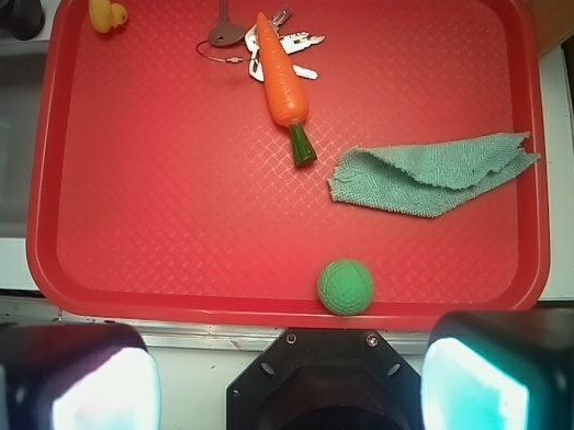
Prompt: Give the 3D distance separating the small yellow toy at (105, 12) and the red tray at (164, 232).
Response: About 7.6 inches.

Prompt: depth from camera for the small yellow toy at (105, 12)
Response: About 11.4 inches.

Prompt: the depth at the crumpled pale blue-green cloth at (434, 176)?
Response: About 11.1 inches.

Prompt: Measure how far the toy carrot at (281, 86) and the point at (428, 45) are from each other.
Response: About 5.3 inches.

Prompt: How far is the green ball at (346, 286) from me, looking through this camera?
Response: About 10.1 inches.

